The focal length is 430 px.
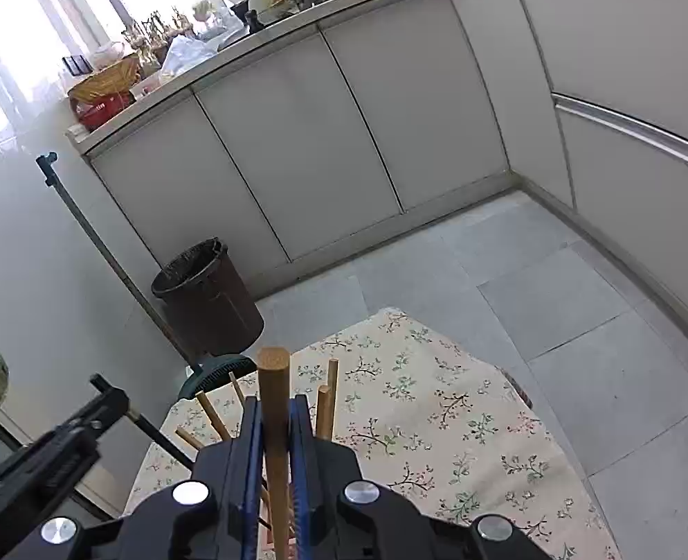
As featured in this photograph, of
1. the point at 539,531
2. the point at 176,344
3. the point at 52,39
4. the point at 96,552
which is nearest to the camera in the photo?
the point at 96,552

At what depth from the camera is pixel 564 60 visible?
0.722 m

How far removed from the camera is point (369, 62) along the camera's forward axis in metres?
1.119

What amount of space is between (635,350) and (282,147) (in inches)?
41.82

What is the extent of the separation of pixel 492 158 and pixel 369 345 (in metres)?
0.955

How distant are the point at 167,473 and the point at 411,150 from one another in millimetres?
1104

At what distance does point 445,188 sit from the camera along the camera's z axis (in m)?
1.355

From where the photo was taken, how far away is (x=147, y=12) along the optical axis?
1.484 metres

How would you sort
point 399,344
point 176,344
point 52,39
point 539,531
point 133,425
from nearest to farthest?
1. point 539,531
2. point 399,344
3. point 133,425
4. point 176,344
5. point 52,39

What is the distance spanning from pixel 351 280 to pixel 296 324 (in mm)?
228

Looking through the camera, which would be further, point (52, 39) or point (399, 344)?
point (52, 39)

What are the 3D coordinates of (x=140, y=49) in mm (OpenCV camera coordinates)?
(-808, -990, 1452)

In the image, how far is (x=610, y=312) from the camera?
828 mm

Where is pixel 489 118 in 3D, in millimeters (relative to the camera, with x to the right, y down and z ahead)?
(476, -513, 1243)

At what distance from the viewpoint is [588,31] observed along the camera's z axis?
0.586m

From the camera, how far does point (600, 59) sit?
602 millimetres

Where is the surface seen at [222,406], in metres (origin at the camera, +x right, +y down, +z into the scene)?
(-0.196, 0.208, 0.658)

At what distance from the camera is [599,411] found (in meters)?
0.663

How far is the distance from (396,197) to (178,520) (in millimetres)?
1340

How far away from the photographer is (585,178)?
88.0 cm

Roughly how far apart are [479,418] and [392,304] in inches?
27.66

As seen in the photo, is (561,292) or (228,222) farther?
(228,222)
